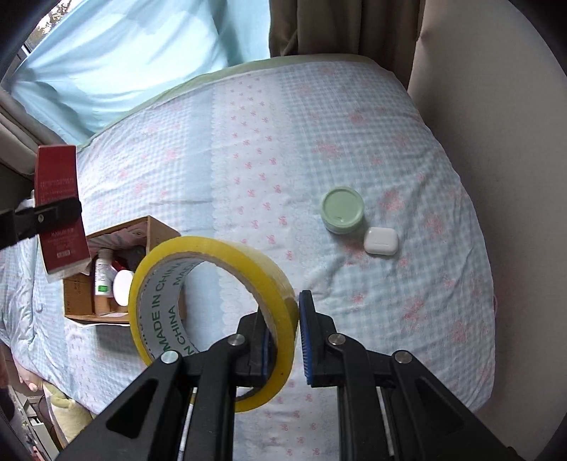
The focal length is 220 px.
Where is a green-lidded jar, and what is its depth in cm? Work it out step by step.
Position in the image: (342, 209)
Edge pixels: (320, 210), (364, 210)
Apparent span = 364 − 320 = 44 px
Real span ≈ 6.8 cm
Distance from the camera = focal length × real span ÷ apparent span = 220 × 6.8 ÷ 44 = 34.0 cm
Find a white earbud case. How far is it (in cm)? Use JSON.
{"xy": [381, 241], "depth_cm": 32.1}
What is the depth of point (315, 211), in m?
0.364
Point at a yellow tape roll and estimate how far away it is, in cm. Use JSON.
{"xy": [212, 308], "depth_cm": 34.8}
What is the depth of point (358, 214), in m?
0.311
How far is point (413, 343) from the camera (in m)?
0.279
